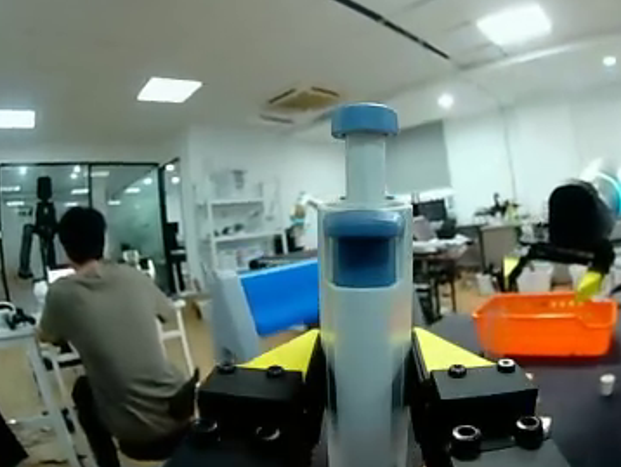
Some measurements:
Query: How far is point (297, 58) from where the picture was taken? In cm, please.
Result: I'd estimate 323.6 cm.
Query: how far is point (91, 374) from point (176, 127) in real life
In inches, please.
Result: Approximately 178.7 in.
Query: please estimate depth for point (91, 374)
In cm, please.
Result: The depth is 106.1 cm.
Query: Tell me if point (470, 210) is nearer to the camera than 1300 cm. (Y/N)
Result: Y
